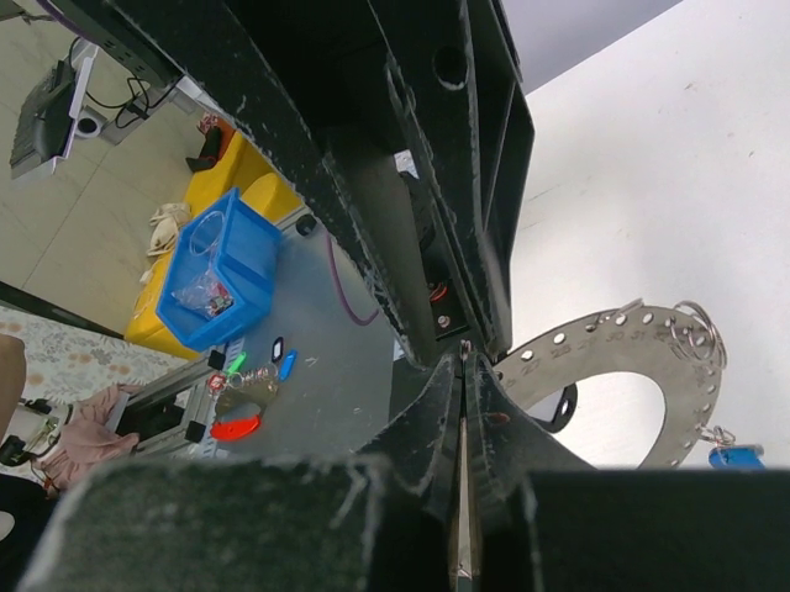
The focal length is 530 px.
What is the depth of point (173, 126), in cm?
313.3
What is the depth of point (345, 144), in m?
0.136
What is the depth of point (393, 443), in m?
0.085
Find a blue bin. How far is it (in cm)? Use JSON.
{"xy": [221, 273], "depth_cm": 80.5}
